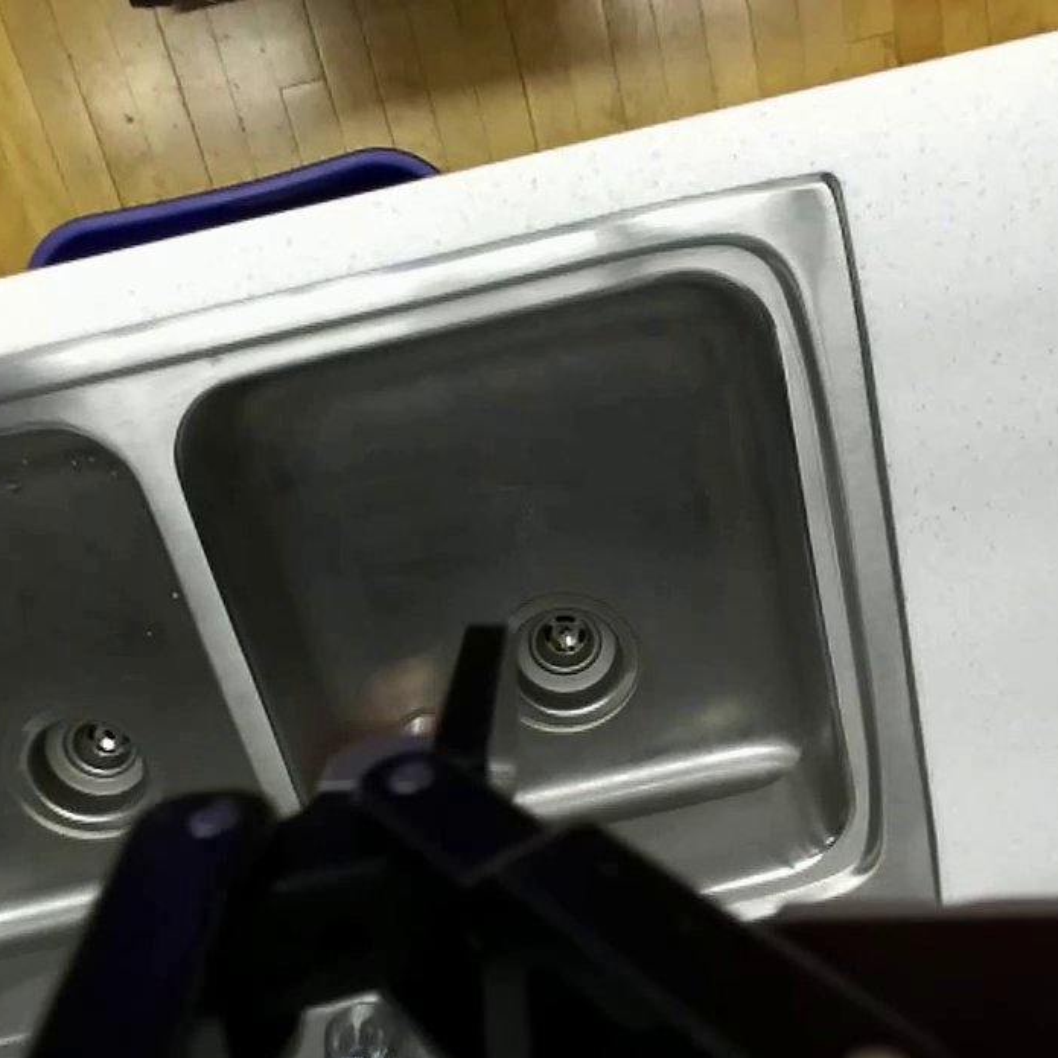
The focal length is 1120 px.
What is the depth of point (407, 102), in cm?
173.8
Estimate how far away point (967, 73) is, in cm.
59.2
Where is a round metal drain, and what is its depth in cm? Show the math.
Position in the image: (82, 778)
Opposite edges: (10, 772), (154, 783)
Size in pixels = sqrt((154 - 10)^2 + (783 - 772)^2) = 144 px
Actual size: about 10.7 cm
Depth = focal length * actual size / size in pixels = 1120 * 10.7 / 144 = 83.2 cm
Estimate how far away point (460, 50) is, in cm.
171.5
